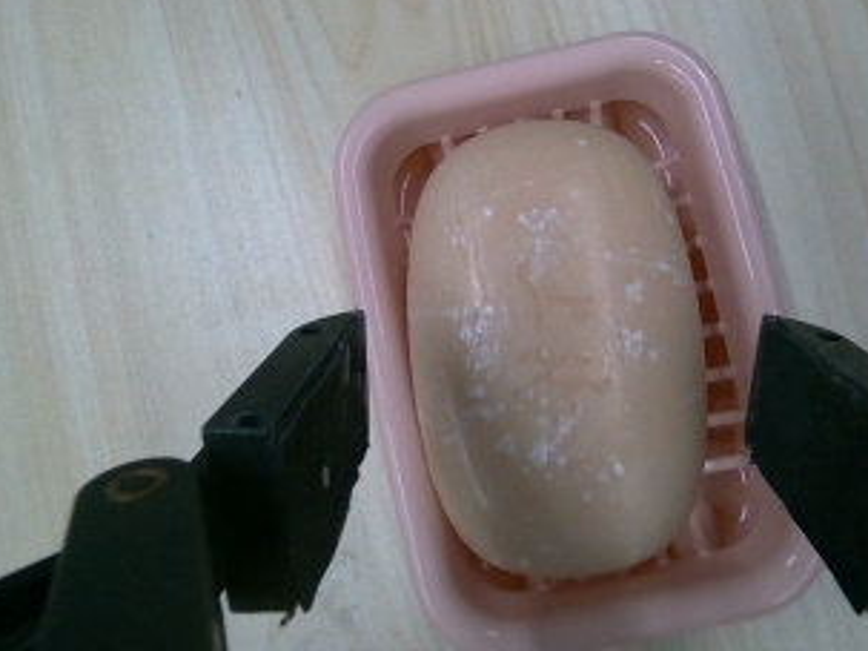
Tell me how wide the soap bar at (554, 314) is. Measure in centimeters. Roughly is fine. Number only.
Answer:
6
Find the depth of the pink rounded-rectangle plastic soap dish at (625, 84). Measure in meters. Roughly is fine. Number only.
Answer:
0.13
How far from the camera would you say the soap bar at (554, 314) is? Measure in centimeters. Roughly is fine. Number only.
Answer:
12
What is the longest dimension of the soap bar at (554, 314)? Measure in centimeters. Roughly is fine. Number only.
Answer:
9
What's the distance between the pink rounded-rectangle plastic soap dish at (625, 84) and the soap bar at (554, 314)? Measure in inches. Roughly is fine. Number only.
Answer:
2
